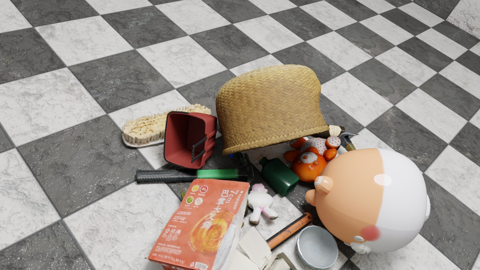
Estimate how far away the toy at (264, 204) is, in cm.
91.9
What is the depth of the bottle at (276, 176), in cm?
98.6
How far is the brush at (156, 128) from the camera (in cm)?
101.4
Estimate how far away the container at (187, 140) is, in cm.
89.4
